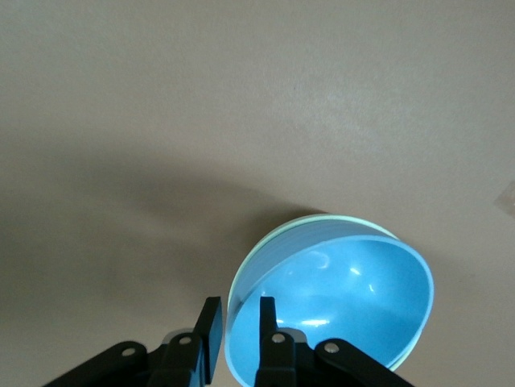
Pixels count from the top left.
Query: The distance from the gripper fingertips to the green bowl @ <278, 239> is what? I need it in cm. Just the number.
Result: 5.3
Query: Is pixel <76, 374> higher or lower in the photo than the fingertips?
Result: lower
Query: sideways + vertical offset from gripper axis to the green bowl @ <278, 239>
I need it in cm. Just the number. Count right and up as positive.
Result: 2.2, 3.3
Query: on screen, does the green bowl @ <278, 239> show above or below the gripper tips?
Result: above
